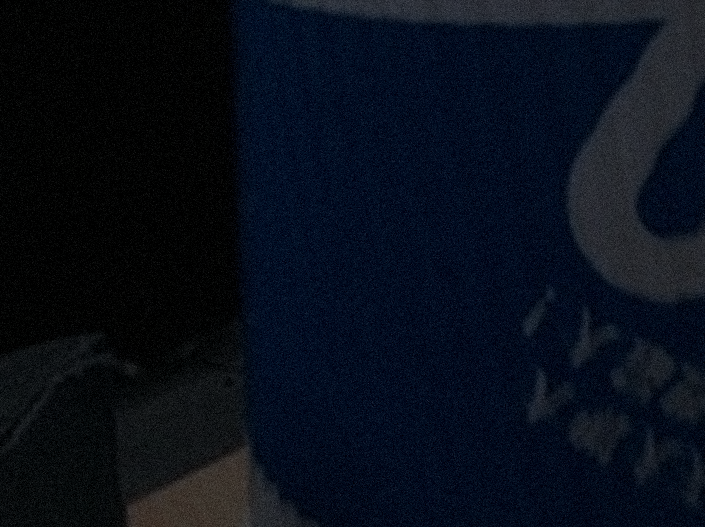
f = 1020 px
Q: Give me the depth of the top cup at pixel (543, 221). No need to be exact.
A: 3 in
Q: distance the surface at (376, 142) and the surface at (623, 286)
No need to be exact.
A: 1 in
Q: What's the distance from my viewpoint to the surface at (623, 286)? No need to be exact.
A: 3 in
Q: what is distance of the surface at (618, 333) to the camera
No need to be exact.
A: 3 in
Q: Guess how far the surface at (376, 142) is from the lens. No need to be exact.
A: 3 in
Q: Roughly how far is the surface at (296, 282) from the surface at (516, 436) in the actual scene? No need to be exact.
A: 1 in
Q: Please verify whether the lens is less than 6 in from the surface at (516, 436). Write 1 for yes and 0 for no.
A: 1
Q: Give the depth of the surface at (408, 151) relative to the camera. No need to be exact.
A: 3 in
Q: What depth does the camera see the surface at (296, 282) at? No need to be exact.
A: 4 in
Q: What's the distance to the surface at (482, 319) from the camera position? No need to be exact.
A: 3 in
